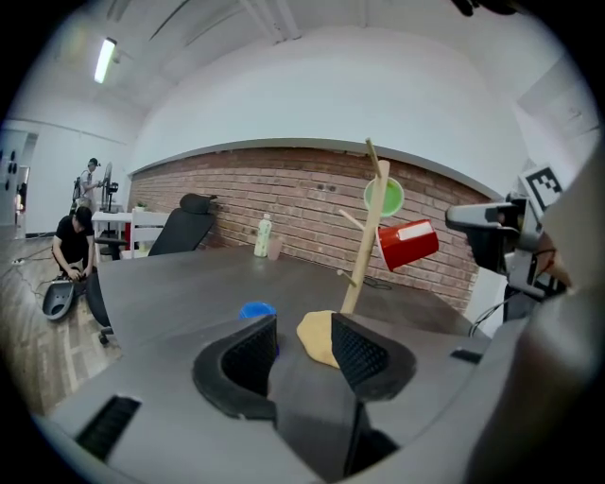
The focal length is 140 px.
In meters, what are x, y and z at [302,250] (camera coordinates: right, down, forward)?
(-0.012, 0.053, 0.852)

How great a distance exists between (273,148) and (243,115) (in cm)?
36.2

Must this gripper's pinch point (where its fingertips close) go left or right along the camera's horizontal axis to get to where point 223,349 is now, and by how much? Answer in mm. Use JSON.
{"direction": "left", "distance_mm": 43}

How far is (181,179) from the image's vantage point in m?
1.192

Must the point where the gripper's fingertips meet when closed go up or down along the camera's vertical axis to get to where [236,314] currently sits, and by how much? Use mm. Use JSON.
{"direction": "down", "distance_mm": 97}

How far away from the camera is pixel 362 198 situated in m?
0.746

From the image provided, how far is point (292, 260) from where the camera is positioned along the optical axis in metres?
0.794

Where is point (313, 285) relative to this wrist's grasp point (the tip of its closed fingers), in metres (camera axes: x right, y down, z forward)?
(0.023, 0.106, 0.405)

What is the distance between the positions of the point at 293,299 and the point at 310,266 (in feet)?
1.265

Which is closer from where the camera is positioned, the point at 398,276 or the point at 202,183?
the point at 398,276

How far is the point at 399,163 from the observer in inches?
26.37

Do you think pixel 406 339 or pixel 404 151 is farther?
pixel 404 151

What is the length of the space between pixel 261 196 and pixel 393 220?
2.732 feet

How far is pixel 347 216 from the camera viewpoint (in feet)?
0.855

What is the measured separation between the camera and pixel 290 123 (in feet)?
2.267

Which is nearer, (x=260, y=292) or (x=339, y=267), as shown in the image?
(x=260, y=292)

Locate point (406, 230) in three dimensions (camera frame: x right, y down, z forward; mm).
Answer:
(140, -17, 173)

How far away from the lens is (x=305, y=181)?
0.827 m

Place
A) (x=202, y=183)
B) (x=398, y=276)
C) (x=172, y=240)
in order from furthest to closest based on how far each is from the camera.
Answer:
(x=202, y=183) > (x=172, y=240) > (x=398, y=276)

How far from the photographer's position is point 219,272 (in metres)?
0.431

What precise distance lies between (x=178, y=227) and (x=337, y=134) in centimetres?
119.4

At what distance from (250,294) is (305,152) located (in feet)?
2.812

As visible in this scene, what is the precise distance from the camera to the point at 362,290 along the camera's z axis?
54.7cm

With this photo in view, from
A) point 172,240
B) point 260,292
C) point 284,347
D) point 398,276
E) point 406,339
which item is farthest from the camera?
point 172,240

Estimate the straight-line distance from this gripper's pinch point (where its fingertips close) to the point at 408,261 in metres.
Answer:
0.158

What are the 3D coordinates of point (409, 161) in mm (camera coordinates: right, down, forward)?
(558, -433, 597)

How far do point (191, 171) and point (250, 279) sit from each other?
1.461 m
